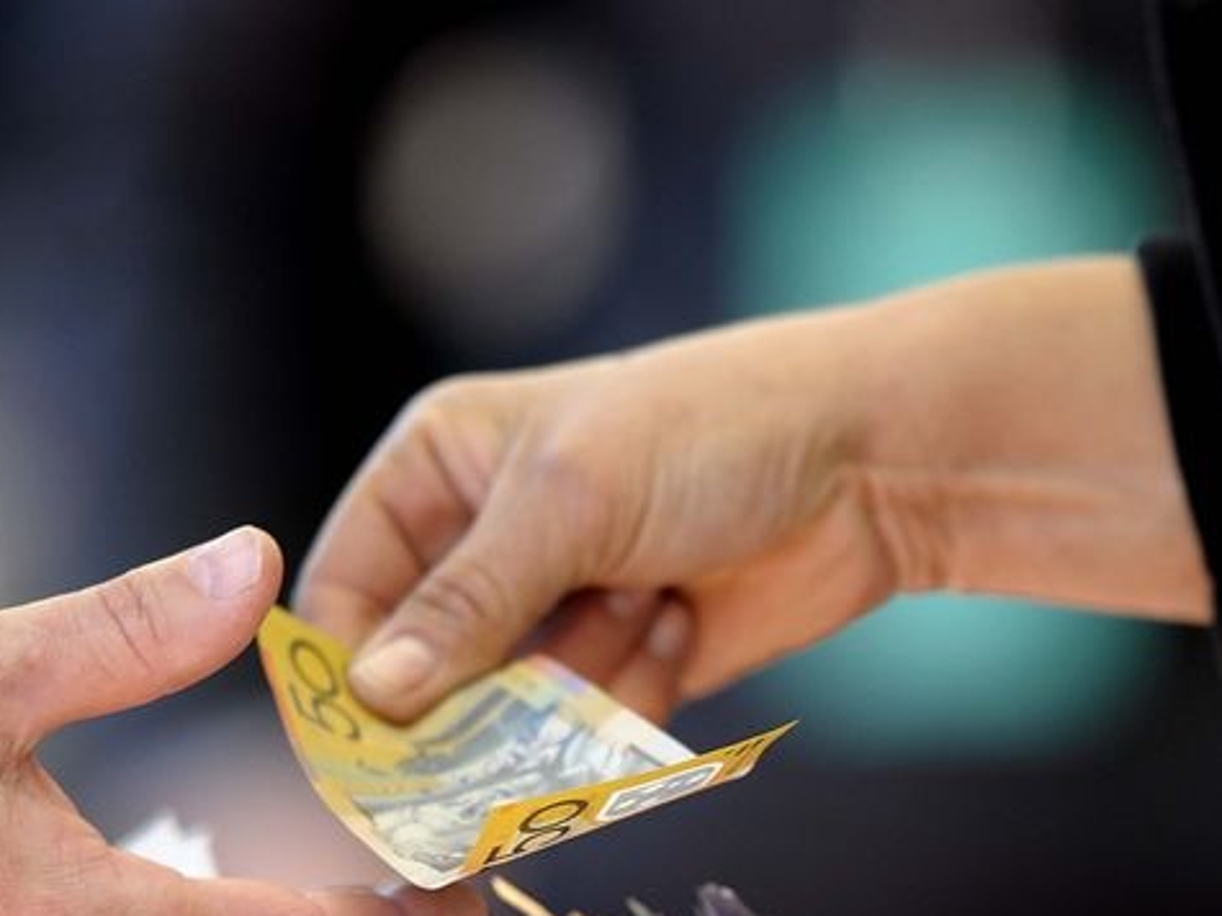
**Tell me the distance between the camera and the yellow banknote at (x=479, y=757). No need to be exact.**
roughly 765 millimeters

